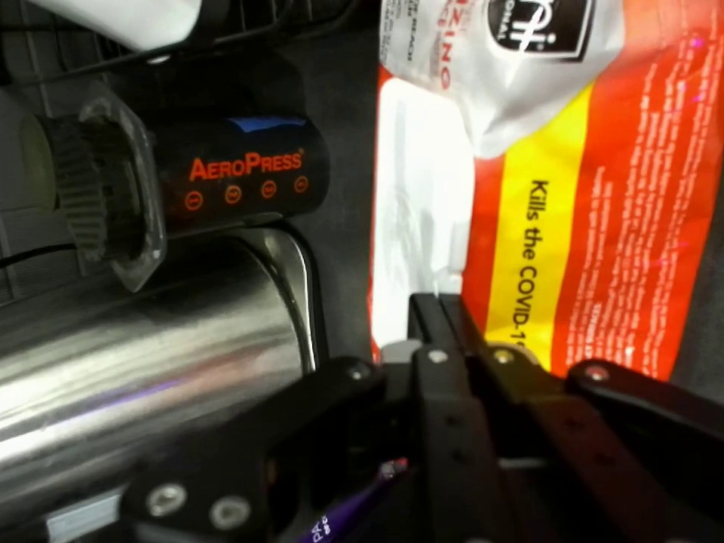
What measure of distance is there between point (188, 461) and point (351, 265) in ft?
0.83

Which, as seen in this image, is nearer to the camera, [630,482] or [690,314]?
[630,482]

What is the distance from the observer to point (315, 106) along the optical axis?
332mm

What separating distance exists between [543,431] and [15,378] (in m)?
0.28

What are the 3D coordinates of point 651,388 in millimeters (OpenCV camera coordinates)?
(60, 24, 117)

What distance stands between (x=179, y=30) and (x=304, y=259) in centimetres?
15.1

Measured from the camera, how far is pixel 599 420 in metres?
0.10

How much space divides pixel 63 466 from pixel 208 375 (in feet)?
0.29

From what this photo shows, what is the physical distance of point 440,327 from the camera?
0.474 feet

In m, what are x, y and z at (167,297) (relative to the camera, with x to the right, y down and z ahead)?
(-0.117, 0.016, 0.328)

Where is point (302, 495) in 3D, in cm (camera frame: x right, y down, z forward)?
(-1.1, 4.2, 10.3)

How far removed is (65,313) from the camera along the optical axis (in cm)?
30.6

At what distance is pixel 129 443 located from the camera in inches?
11.98

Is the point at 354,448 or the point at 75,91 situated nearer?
the point at 354,448

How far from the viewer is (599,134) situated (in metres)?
0.16

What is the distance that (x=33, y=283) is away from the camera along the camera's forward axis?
16.22 inches

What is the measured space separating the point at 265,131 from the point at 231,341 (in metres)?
0.13

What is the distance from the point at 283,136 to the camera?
31.4cm

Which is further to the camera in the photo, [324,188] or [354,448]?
[324,188]

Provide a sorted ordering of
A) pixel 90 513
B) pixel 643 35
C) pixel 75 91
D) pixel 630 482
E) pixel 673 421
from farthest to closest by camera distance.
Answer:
pixel 75 91 > pixel 90 513 > pixel 643 35 > pixel 673 421 > pixel 630 482

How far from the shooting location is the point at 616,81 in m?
0.16

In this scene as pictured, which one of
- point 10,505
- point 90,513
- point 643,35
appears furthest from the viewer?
point 90,513

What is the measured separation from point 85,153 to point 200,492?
20.6 centimetres
